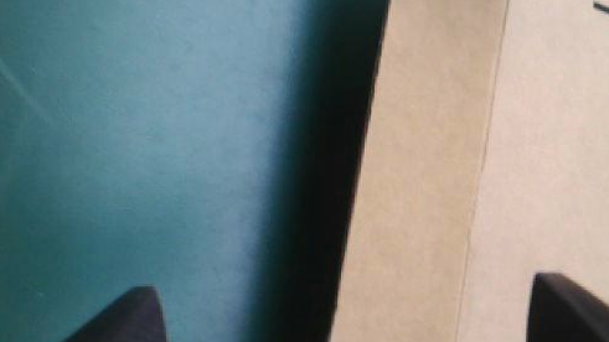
depth to the teal-green cover located at 161,57:
25 cm
required lateral move for the teal-green cover located at 161,57:
left
axial distance tip to the box located at 552,131:
21 cm
the box located at 552,131 offset from gripper (L/R):
right by 11 cm
